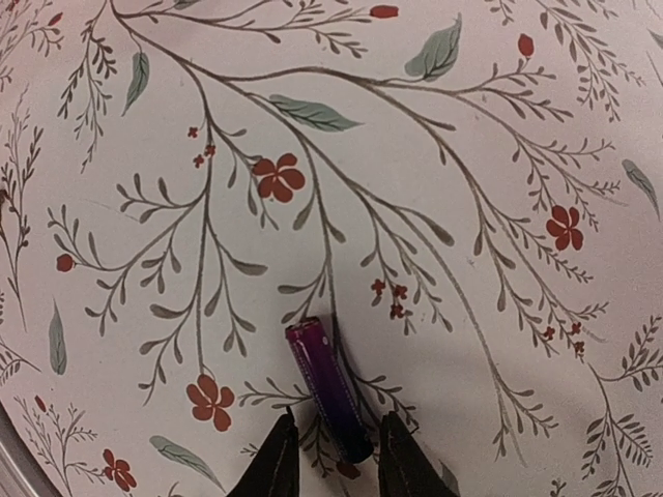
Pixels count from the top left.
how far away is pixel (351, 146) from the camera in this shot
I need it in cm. 9.9 cm
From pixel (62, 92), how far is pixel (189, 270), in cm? 10.6 cm
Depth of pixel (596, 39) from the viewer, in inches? 3.6 in
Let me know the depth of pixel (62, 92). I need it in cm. 11.3 cm
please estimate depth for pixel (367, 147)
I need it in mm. 98 mm
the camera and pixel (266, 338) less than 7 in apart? yes
